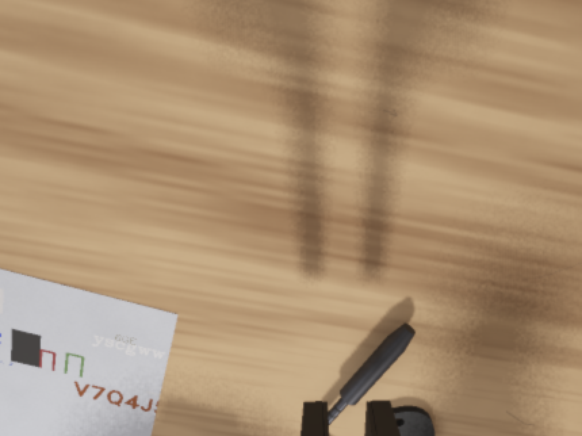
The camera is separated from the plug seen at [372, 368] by 143 millimetres.
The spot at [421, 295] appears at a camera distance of 139 millimetres.
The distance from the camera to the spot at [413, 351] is 147 millimetres.
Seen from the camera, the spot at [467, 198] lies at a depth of 126 millimetres.
